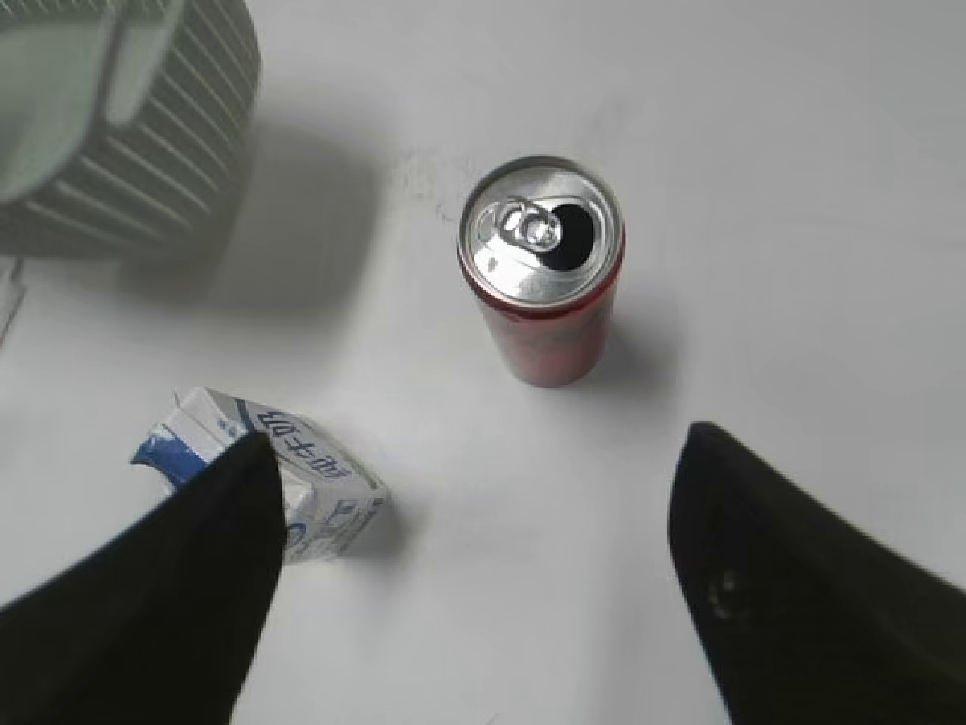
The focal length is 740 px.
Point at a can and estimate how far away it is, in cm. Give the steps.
Location: (545, 272)
Edges: (457, 251), (615, 286)
Span in pixels = sqrt((615 - 457)^2 + (286 - 251)^2) = 162 px
Actual span: about 5.2 cm
Depth = focal length * actual span / span in pixels = 740 * 5.2 / 162 = 23.8 cm
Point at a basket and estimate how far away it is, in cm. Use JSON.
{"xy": [123, 107], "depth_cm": 28.2}
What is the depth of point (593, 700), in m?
0.329
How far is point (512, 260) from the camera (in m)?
0.238
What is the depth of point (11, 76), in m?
0.418
